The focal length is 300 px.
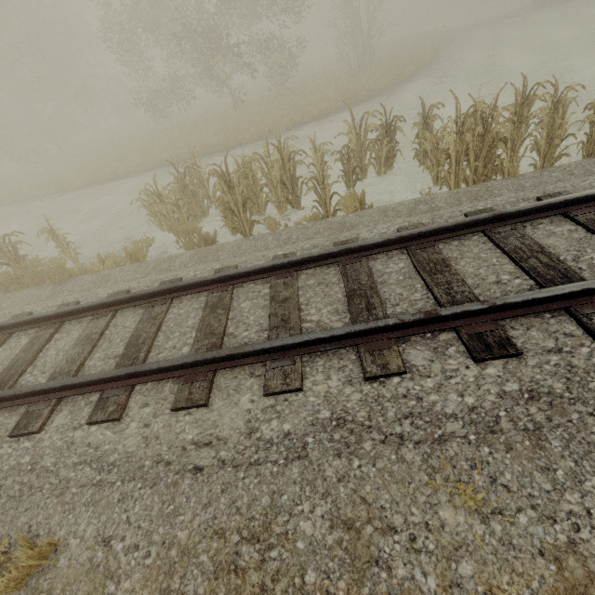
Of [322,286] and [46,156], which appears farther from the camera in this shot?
[46,156]

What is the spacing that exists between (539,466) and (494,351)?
89cm

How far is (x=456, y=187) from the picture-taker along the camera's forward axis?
6.26 meters

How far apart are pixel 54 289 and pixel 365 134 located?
805 cm

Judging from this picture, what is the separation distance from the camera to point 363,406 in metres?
2.65

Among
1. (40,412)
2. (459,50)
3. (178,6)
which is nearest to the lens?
(40,412)

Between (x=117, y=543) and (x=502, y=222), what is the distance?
539 cm

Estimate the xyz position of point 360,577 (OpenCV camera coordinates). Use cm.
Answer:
(41, 184, 196)

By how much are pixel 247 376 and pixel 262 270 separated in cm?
173

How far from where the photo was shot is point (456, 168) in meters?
6.09

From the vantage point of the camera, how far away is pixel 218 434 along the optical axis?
280 centimetres

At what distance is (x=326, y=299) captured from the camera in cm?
380

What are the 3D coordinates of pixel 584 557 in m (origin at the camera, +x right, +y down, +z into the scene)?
(1.72, 1.56, 1.78)

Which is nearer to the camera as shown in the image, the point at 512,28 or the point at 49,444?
the point at 49,444

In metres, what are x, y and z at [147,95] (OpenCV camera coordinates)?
(-10.52, -14.17, 20.84)

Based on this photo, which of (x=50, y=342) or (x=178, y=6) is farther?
(x=178, y=6)

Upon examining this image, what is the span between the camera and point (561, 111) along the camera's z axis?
5832 mm

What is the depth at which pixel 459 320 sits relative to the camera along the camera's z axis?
9.73 ft

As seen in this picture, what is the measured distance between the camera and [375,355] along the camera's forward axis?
2930mm

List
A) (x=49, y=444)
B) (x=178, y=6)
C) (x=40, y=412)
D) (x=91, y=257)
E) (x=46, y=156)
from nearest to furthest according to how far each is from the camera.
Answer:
(x=49, y=444) < (x=40, y=412) < (x=91, y=257) < (x=178, y=6) < (x=46, y=156)

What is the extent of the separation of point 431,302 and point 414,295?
0.22 meters
